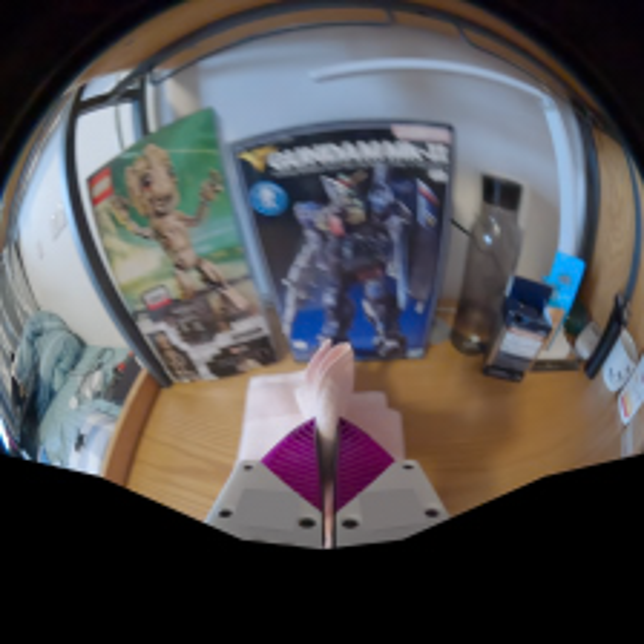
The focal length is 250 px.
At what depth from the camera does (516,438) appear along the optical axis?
0.715 feet

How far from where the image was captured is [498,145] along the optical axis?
250 millimetres

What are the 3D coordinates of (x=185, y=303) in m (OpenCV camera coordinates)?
(-0.177, -0.023, 0.290)

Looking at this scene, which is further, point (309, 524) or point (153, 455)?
point (153, 455)

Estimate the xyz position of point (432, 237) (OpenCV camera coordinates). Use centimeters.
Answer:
(10.6, -8.1, 21.6)

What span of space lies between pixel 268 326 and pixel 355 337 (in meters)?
0.12

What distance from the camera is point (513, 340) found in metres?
0.24

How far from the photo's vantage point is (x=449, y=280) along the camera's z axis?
437mm

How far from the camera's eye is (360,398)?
1.012ft

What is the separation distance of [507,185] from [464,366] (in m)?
0.26

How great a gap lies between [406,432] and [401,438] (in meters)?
0.02

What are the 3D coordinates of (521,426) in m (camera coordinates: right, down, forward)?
(0.263, 0.140, 0.226)

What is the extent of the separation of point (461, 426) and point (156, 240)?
1.414 ft

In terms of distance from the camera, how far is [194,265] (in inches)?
10.51

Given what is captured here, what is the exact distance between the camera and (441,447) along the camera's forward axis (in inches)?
9.58

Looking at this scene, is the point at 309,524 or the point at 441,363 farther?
the point at 441,363

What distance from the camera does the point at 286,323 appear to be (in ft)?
1.04

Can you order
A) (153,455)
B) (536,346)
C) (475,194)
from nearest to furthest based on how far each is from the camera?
(536,346) < (153,455) < (475,194)

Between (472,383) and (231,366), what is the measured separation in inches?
13.93

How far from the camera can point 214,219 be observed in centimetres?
24.5

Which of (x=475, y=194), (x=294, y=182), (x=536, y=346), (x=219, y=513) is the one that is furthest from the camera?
(x=475, y=194)

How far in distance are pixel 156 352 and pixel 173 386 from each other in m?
0.08

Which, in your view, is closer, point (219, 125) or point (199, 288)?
point (219, 125)
